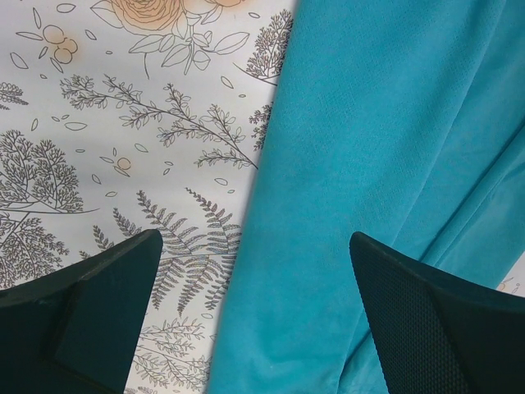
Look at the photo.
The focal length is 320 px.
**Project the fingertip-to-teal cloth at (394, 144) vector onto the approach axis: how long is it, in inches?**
approximately 3.0 inches

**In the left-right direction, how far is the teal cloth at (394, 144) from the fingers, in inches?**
right 3.5 inches

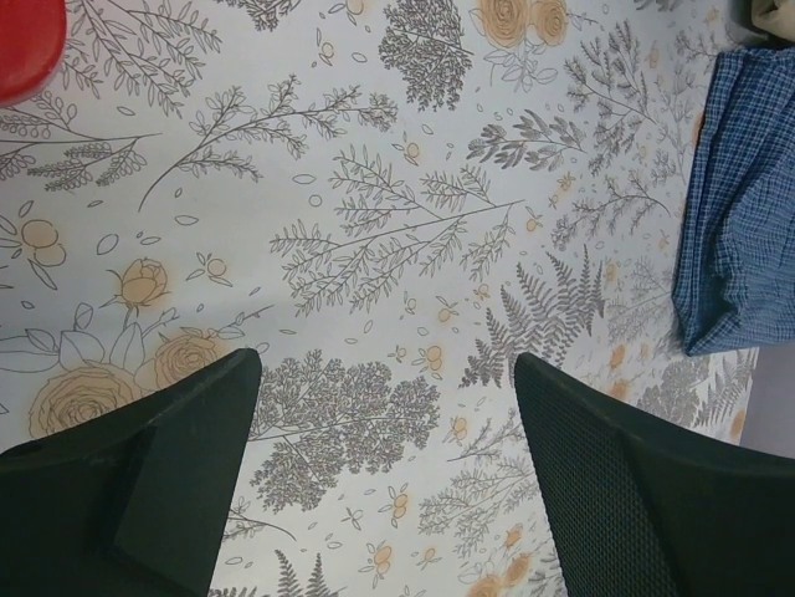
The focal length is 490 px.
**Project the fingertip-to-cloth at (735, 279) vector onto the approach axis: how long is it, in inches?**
approximately 8.6 inches

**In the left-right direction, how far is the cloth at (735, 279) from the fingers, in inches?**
right 12.5 inches

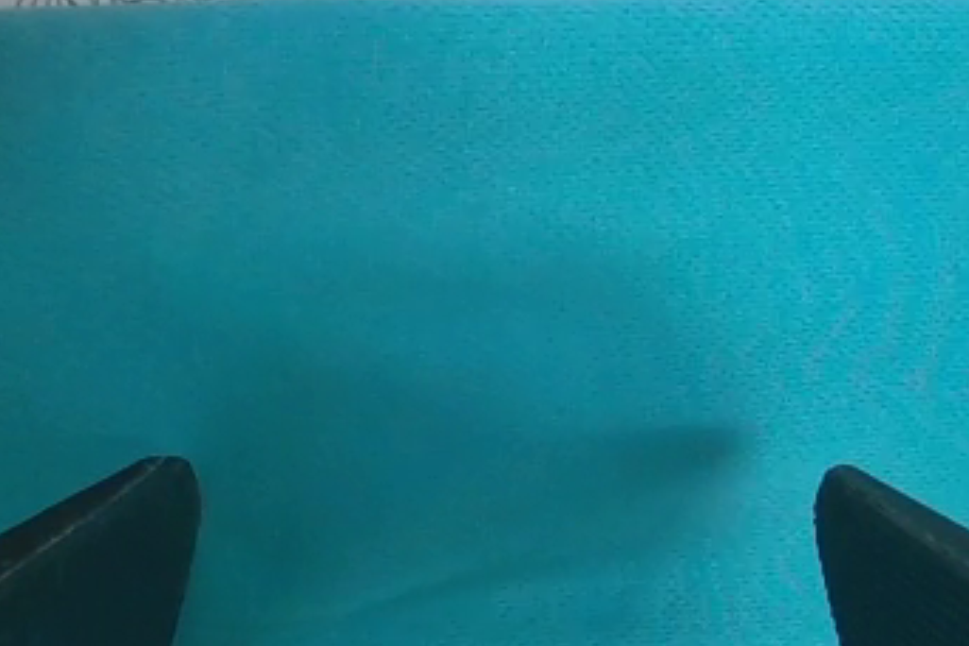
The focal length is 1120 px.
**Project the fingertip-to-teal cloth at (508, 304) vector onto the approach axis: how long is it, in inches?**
approximately 1.1 inches

